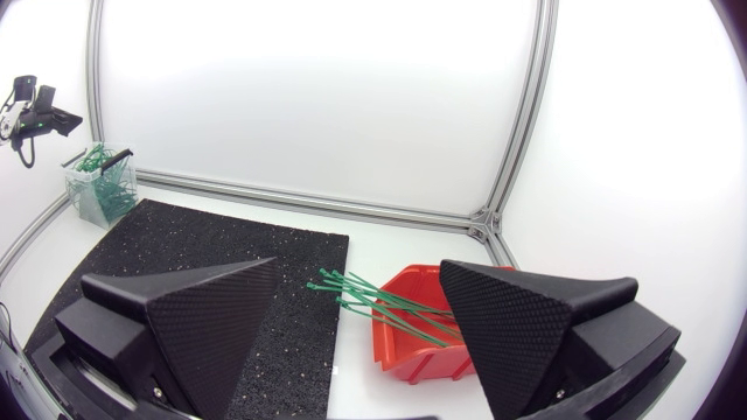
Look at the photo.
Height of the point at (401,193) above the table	6.6 centimetres
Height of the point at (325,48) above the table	39.8 centimetres
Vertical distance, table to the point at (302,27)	44.3 centimetres
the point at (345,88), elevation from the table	30.9 centimetres
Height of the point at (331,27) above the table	44.7 centimetres
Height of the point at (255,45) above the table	40.0 centimetres
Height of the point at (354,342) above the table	0.0 centimetres
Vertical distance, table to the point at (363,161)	13.8 centimetres
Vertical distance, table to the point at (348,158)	14.0 centimetres
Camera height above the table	38.6 centimetres
